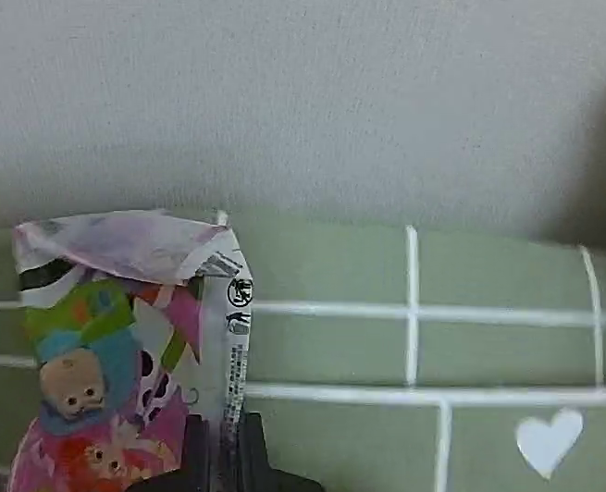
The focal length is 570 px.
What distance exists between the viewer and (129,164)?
141 mm

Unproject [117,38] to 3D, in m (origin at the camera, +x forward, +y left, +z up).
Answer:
(0.114, 0.039, 0.046)

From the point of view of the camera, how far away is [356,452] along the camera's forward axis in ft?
0.364

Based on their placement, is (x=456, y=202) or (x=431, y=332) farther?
(x=456, y=202)

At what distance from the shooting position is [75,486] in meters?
0.111

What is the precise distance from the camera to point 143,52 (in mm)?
117

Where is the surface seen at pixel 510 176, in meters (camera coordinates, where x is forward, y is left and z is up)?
(0.138, -0.053, 0.018)

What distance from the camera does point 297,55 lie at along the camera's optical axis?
11.7cm

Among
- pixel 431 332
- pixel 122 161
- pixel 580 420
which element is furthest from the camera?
pixel 122 161

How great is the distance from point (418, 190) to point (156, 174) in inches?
2.64

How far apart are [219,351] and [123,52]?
0.226 feet

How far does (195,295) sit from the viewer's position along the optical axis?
0.120m

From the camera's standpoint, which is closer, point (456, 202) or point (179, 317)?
point (179, 317)

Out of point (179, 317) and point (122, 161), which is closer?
point (179, 317)

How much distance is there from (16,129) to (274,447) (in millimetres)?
102

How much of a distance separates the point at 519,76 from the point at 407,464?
8.6cm

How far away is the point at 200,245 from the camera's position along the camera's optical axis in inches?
4.88

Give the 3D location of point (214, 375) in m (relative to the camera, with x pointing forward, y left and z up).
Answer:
(0.115, 0.018, -0.027)

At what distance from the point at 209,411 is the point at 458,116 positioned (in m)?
0.085

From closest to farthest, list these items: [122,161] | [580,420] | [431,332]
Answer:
[580,420]
[431,332]
[122,161]

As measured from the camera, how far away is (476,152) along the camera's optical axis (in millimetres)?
133

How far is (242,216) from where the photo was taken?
5.39 inches

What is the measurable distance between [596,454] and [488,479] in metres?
0.023
